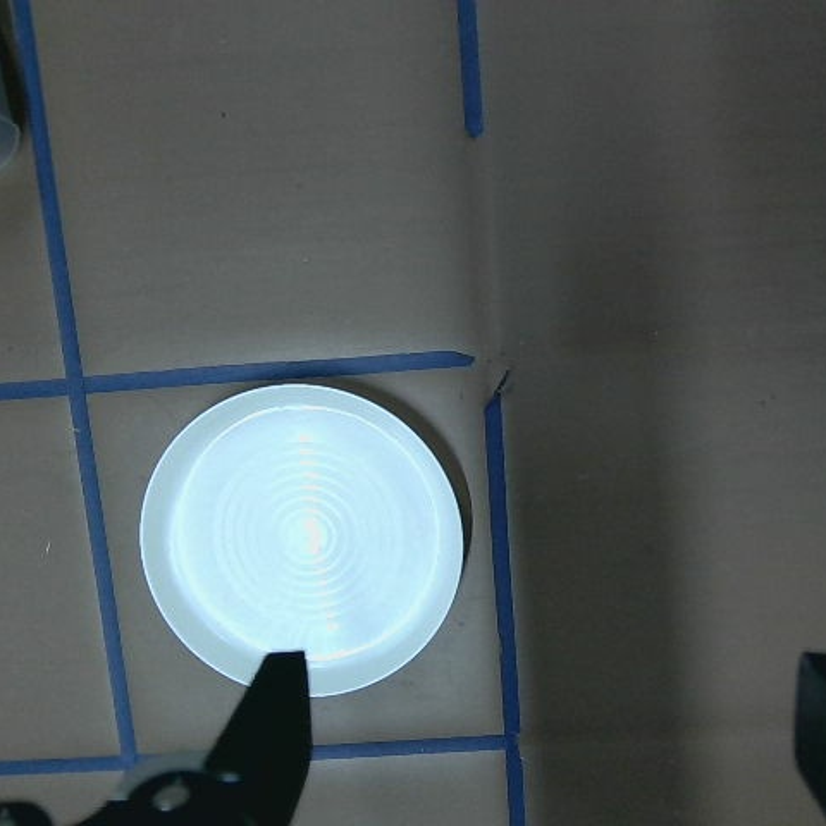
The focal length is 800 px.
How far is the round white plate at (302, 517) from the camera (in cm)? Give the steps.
Real size ≈ 18.2 cm
Edges: (144, 509), (460, 567)
Size in pixels = √((460 − 144)² + (567 − 509)²) = 321 px
Depth = focal length × real size ÷ size in pixels = 800 × 18.2 ÷ 321 = 45.4 cm
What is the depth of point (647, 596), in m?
0.465
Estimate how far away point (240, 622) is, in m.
0.467
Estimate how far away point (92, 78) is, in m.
0.427
